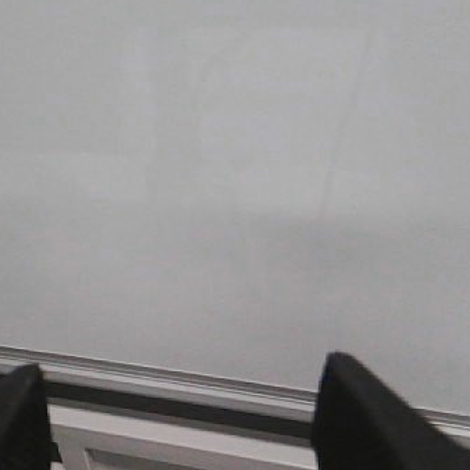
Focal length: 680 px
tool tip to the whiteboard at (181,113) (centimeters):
20.6
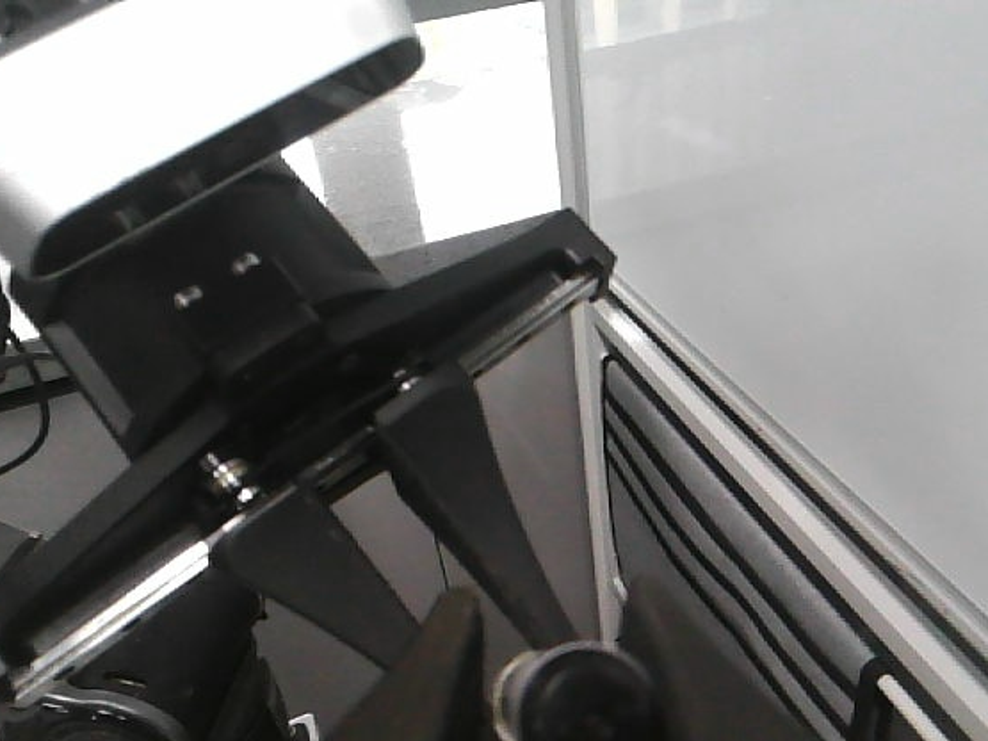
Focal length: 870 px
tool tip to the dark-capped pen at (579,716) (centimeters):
3.3
